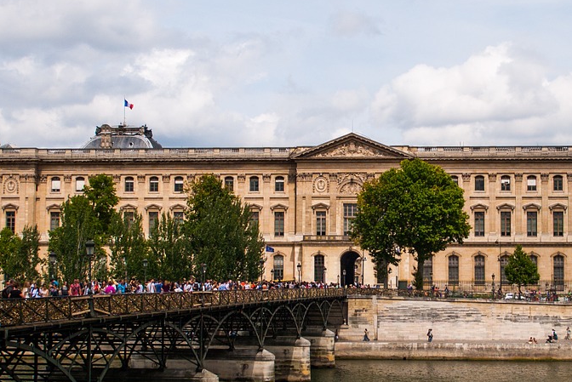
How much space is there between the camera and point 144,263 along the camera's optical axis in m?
70.1

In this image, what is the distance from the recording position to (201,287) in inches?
2017

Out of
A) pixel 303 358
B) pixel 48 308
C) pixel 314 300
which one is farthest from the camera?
pixel 314 300

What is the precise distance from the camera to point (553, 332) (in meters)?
76.7

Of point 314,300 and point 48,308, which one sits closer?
point 48,308

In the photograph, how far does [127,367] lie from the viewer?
38.2m

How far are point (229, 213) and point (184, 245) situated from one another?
6276mm

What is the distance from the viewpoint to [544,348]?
71121 mm

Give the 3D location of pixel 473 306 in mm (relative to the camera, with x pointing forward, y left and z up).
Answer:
(78980, -15150, -9362)

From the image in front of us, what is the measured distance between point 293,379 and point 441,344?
19950 millimetres

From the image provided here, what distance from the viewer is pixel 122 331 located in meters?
34.5

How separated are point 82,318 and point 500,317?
178 feet

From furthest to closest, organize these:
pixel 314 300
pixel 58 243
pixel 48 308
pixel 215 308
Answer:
1. pixel 58 243
2. pixel 314 300
3. pixel 215 308
4. pixel 48 308

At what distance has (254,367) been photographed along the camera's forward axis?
4730cm

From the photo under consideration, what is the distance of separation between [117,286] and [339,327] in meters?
34.8

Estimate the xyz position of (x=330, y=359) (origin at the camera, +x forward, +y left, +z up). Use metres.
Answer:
(66.66, -3.03, -11.40)

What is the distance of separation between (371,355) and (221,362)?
88.7 feet

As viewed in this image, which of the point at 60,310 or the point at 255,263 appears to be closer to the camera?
the point at 60,310

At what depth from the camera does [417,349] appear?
2883 inches

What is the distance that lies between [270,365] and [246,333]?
1387 cm

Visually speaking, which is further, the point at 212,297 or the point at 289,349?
the point at 289,349

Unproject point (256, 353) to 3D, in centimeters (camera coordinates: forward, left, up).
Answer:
(4812, 141, -790)

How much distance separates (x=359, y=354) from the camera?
241 feet
